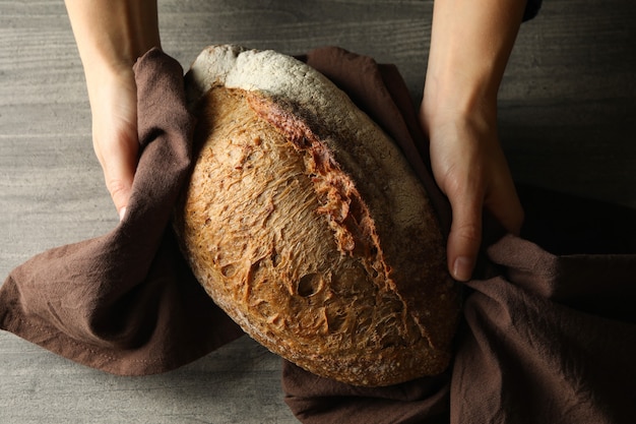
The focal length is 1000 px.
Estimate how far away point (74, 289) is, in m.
0.735
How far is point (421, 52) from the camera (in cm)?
87.5
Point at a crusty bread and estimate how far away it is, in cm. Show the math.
Pixel: (312, 223)
Edges: (202, 52), (409, 378)
Span in pixels = sqrt((409 - 202)^2 + (378 - 52)^2) = 386 px
Physical span: about 27.0 cm
Distance from the camera = focal length * physical span / span in pixels = 1000 * 27.0 / 386 = 69.9 cm
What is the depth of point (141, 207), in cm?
70.1
